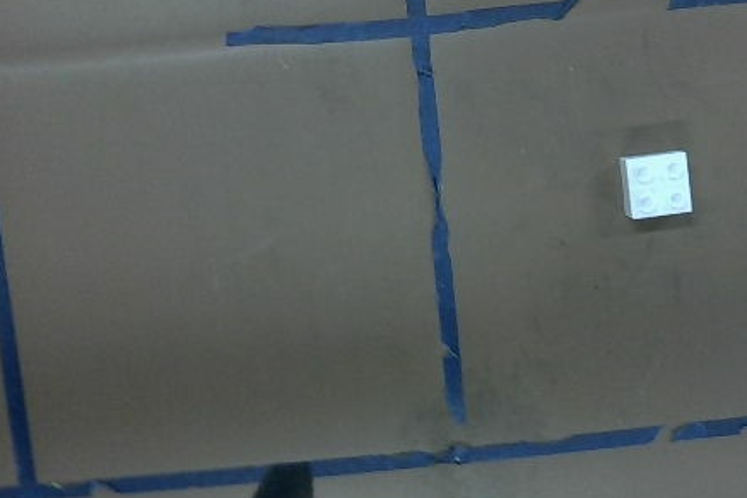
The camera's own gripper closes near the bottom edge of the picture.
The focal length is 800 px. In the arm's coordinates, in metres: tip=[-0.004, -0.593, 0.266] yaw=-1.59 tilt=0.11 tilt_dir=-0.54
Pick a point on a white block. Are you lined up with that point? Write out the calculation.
White block: pixel (653, 177)
Spot straight below the gripper: (489, 290)
Error right in the picture: about 0.085 m
Error up in the picture: about 0.060 m
Picture right, in the arm's axes = (cos(yaw), sin(yaw)) = (cos(-1.59), sin(-1.59)) = (-0.019, -1.000)
Picture up, in the arm's axes = (-sin(yaw), cos(yaw)) = (1.000, -0.019)
Move = error right * picture right + error up * picture up = 0.085 * (-0.019, -1.000) + 0.060 * (1.000, -0.019) = (0.058, -0.086) m
New position = tip + move = (-0.004, -0.593) + (0.058, -0.086) = (0.054, -0.679) m
Length of the move = sqrt(0.058^2 + (-0.086)^2) = 0.104 m
Lined up (within 0.02 m)? 0.104 >= 0.02, so no
